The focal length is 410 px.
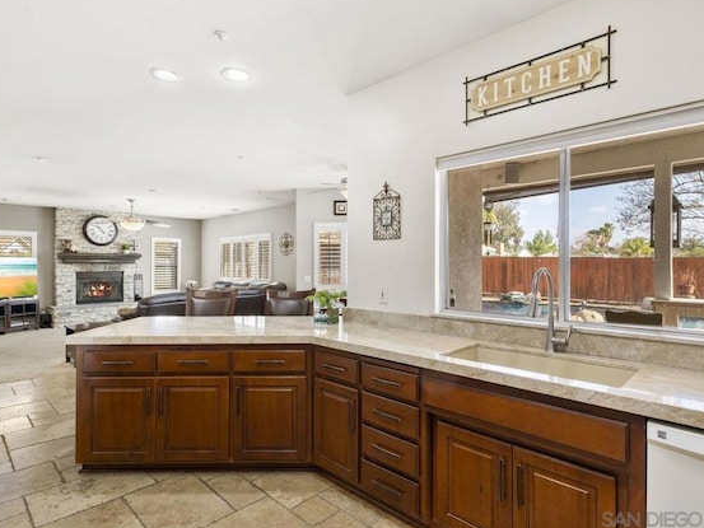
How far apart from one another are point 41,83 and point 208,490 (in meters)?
3.13

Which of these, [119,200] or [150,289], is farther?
[150,289]

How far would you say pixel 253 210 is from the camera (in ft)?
32.3

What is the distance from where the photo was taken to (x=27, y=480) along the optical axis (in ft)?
8.36

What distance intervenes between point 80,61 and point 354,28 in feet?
6.10

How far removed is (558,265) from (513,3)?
143 centimetres

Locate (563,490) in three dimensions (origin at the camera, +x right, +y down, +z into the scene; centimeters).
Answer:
(83, 89, 160)

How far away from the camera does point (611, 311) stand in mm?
2209

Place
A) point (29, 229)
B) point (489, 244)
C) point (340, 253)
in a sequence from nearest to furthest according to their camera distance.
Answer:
point (489, 244) < point (340, 253) < point (29, 229)

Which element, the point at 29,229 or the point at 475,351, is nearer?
the point at 475,351

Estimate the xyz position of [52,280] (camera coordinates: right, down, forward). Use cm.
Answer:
(-678, 37, 910)

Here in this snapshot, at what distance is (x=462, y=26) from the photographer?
234 cm

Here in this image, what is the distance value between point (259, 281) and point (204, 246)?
3139mm

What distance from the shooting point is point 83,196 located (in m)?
7.89

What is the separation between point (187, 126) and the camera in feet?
13.2

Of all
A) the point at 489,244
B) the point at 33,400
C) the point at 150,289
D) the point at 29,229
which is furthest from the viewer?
the point at 150,289

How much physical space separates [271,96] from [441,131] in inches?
59.0

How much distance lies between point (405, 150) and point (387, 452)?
195 centimetres

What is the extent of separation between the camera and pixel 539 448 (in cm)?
168

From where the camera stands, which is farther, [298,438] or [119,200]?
[119,200]

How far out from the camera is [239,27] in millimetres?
2343

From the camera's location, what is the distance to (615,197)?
220cm

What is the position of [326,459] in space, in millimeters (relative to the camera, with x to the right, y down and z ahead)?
(-159, 1214, 2516)
